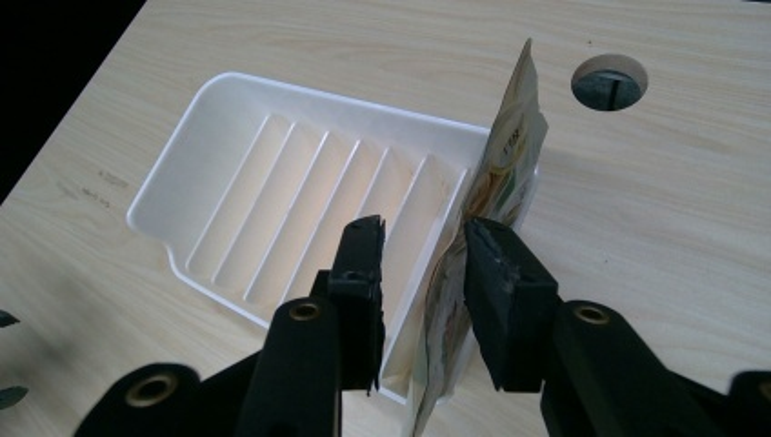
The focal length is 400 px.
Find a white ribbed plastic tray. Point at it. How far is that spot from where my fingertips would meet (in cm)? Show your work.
Where the fingertips would meet: pixel (416, 241), depth: about 11.2 cm
White ribbed plastic tray: pixel (290, 159), depth: about 28.2 cm
Forward = object depth - fingertip depth = 28.2 - 11.2 = 17.0 cm
Right of the fingertips: about -7.6 cm
Down from the fingertips: about -4.9 cm
Total distance = sqrt(forward^2 + right^2 + down^2) = sqrt(17.0^2 + (-7.6)^2 + (-4.9)^2) = 19.3 cm
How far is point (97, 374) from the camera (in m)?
0.337
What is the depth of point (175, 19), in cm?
47.8
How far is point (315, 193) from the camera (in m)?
0.271
